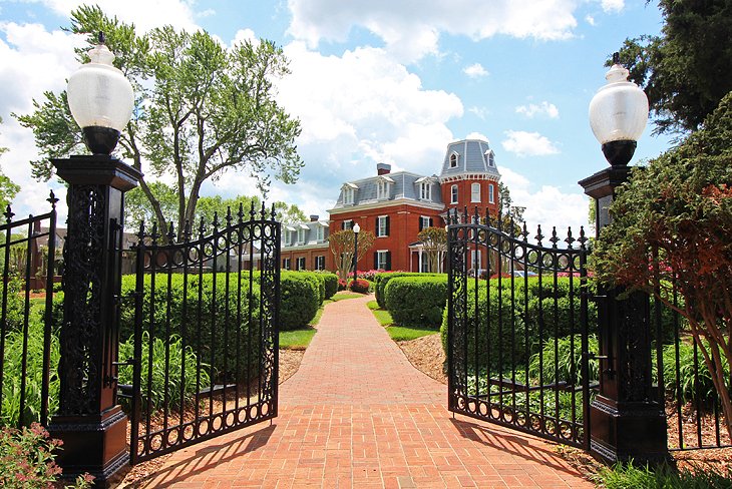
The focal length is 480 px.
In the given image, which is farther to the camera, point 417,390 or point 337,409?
point 417,390

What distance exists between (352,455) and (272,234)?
2.40 metres

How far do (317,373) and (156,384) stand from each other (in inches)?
124

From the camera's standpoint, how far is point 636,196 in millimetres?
3588

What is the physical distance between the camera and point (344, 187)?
44.7m

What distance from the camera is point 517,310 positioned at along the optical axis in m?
7.45

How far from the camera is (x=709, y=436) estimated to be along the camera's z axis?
500 cm

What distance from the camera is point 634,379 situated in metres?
3.99

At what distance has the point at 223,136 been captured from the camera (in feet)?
82.1

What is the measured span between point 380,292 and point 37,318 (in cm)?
1377

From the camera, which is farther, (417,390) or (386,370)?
(386,370)

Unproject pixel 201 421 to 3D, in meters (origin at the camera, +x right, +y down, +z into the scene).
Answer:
(-1.53, 1.64, 4.43)

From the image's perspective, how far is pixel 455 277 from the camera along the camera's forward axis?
5723 mm

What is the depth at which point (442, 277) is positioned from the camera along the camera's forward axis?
15844 millimetres

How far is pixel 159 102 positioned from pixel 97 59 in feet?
73.9

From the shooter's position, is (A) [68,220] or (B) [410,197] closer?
(A) [68,220]

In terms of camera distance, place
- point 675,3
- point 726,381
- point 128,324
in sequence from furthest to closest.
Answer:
point 675,3, point 128,324, point 726,381

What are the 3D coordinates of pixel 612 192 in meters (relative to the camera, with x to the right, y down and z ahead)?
(2.13, -0.45, 4.14)

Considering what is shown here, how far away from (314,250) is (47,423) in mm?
44480

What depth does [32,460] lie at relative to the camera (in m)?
3.41

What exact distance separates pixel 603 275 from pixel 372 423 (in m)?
2.92

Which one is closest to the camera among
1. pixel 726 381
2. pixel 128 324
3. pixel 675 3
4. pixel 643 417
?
pixel 643 417

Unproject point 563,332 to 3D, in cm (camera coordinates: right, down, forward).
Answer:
(321, 143, 778)
